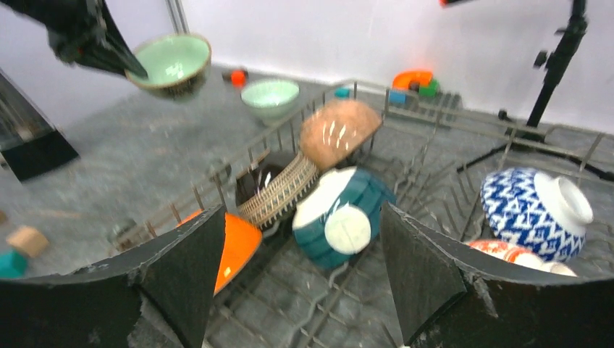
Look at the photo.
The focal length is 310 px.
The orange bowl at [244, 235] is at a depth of 0.293 m.
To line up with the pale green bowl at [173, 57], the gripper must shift left.
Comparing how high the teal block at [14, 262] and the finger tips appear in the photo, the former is lower.
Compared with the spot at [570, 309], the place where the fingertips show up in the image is higher.
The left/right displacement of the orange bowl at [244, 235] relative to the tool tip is 0.056 m left.
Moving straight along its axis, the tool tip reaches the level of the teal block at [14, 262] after 0.069 m.
